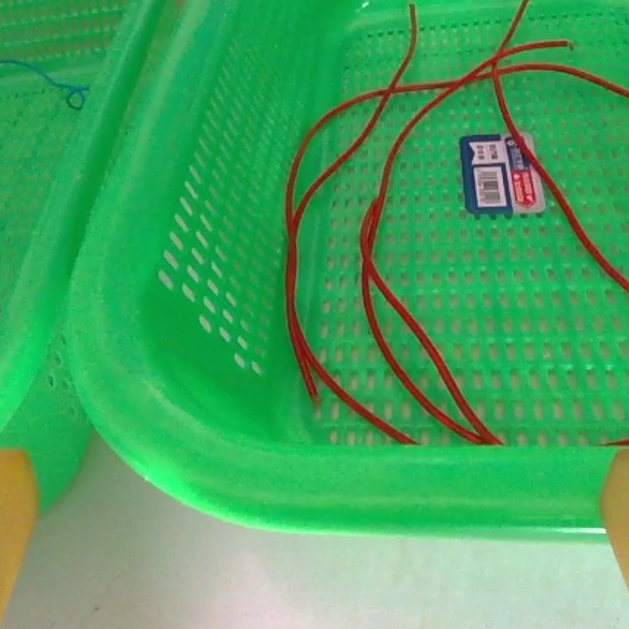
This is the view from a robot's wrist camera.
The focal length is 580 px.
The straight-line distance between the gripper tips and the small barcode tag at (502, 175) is two hundred fourteen millimetres.
